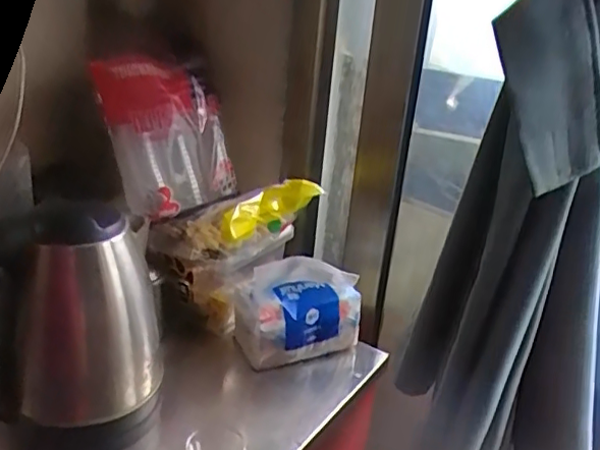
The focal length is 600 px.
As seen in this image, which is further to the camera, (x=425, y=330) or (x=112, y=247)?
(x=425, y=330)

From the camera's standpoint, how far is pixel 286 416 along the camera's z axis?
683 mm

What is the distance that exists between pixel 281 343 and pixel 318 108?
31.1cm

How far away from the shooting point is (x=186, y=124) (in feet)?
2.631

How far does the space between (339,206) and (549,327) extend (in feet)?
1.676

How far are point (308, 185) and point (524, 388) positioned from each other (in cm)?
36.7

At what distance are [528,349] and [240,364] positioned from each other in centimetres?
35.1

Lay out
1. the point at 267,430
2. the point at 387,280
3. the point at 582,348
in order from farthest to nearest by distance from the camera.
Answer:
the point at 387,280, the point at 267,430, the point at 582,348

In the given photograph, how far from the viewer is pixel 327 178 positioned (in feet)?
3.310

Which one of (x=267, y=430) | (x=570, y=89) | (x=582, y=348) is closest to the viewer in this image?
(x=570, y=89)

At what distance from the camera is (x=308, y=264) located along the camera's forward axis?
76.2 cm

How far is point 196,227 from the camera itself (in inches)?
30.75

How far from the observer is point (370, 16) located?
70.0cm

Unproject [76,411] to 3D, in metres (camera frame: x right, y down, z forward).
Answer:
(-0.210, 0.176, 0.567)

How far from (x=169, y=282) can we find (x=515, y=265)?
44.2 cm

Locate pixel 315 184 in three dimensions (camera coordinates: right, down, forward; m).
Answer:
(0.021, -0.055, 0.818)

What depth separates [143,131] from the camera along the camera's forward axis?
761 millimetres

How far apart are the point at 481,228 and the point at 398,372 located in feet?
0.981

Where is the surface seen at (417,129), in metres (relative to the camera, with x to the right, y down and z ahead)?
(0.205, -0.167, 1.054)

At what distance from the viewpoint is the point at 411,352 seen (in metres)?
0.800

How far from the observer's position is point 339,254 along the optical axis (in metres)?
1.075

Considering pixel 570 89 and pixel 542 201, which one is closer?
pixel 570 89

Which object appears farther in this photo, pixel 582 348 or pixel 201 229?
pixel 201 229
